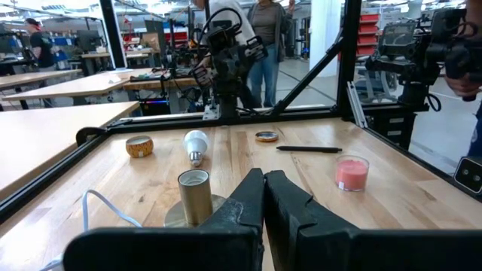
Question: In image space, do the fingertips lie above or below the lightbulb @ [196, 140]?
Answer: Below.

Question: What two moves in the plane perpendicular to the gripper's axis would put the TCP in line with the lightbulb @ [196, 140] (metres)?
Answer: Left 0.110 m / down 0.129 m.

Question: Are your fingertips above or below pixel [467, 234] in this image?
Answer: Above.

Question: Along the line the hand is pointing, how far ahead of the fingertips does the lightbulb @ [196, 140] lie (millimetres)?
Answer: 395 mm.

